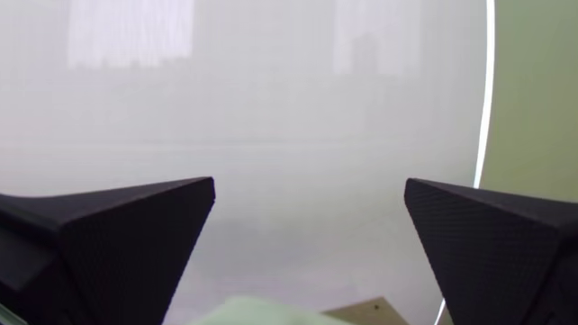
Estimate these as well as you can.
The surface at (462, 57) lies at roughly 49 cm from the camera.
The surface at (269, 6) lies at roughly 38 cm from the camera.
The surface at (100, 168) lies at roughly 38 cm from the camera.
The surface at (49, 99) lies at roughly 34 cm from the camera.
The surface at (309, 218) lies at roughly 49 cm from the camera.
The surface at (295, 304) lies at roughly 53 cm from the camera.
